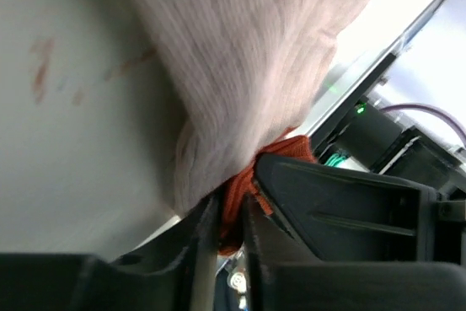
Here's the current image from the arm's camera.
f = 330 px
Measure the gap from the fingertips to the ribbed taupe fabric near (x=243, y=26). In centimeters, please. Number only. 9.0
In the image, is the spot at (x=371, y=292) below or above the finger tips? below
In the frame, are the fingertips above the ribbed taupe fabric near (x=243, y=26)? no
